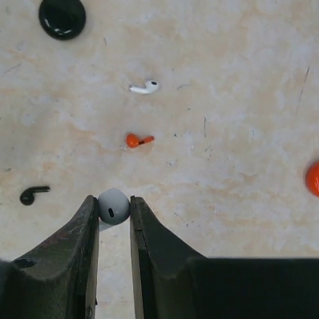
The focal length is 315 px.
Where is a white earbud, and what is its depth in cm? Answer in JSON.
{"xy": [114, 205], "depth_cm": 13.9}
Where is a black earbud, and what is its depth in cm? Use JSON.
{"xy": [27, 198], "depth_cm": 33.2}
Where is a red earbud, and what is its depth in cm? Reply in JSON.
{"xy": [138, 140], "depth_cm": 34.9}
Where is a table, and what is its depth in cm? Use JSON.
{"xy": [230, 44], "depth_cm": 38.0}
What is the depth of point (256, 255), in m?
0.401
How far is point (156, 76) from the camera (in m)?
0.362
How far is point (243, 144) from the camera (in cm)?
39.0
